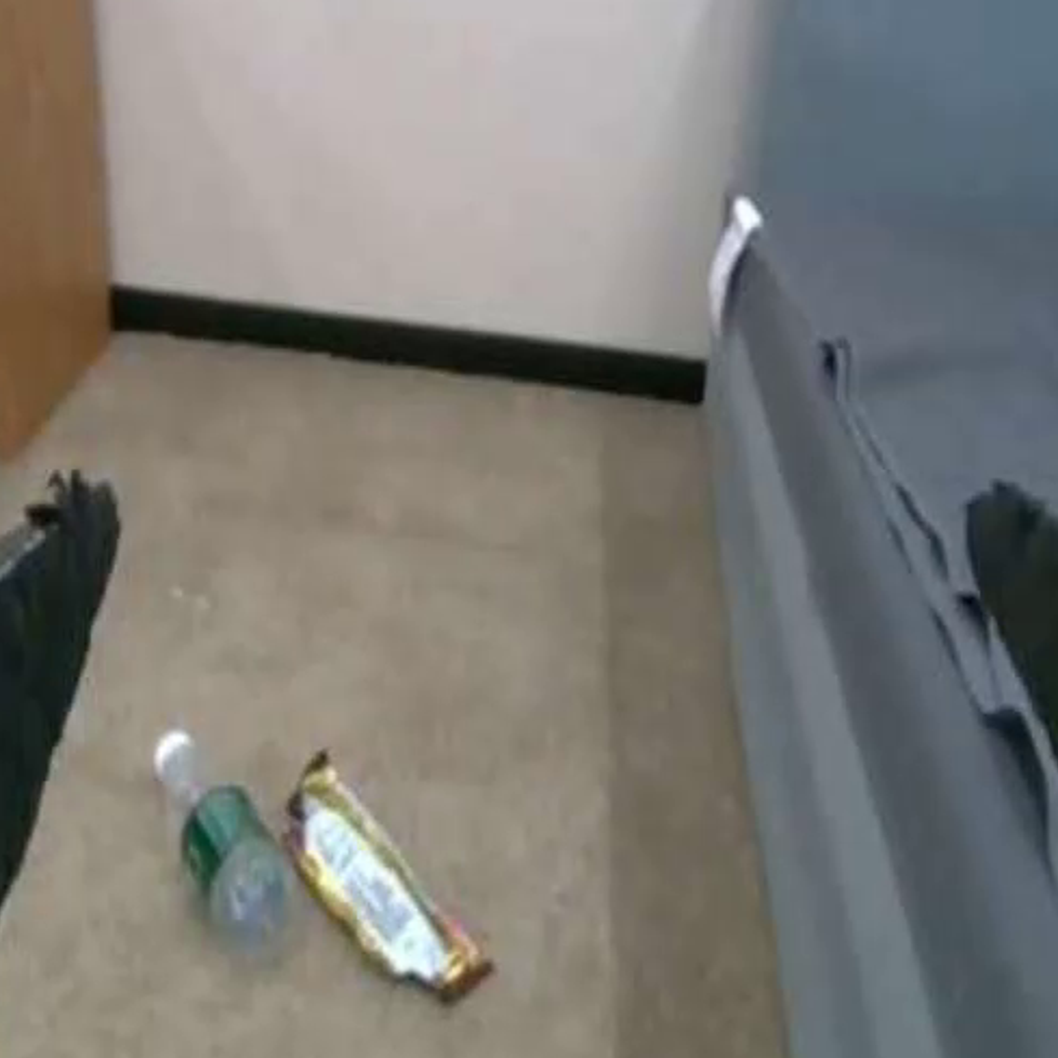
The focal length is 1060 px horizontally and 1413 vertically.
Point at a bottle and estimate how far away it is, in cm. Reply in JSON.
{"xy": [234, 860], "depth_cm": 73.2}
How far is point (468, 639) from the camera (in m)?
1.041
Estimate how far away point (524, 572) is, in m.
1.136
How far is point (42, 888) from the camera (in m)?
0.777
